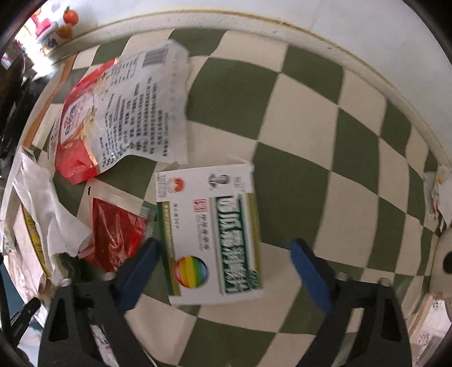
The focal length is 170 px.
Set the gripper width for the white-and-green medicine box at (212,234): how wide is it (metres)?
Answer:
about 0.061 m
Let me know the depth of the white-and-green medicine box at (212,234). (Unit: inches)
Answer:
about 4.1 in
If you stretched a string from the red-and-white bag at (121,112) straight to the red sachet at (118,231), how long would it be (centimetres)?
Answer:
about 9.9 cm
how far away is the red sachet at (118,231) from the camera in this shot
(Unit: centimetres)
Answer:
about 12.3 cm
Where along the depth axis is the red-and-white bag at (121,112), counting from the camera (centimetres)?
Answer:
about 11.5 cm
